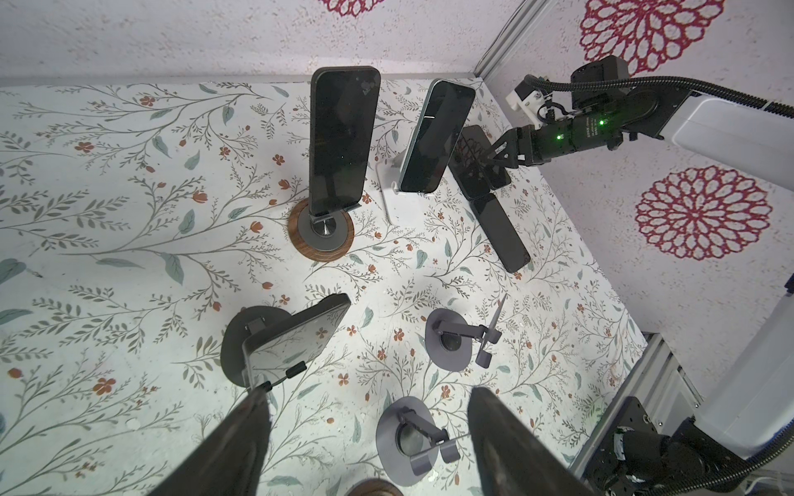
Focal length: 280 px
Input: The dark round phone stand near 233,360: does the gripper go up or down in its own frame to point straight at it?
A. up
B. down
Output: B
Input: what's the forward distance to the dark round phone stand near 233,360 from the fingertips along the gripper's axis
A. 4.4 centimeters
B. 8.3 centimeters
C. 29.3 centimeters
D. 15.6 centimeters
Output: D
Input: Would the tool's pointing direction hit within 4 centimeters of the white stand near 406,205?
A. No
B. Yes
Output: A
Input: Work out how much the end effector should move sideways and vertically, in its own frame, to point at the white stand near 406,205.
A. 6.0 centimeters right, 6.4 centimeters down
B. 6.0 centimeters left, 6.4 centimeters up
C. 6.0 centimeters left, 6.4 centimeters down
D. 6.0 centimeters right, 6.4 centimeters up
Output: A
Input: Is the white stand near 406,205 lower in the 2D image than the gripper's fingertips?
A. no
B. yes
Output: A
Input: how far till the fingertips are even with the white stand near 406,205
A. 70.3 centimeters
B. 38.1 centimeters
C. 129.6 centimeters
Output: B
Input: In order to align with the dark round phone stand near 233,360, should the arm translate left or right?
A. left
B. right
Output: A
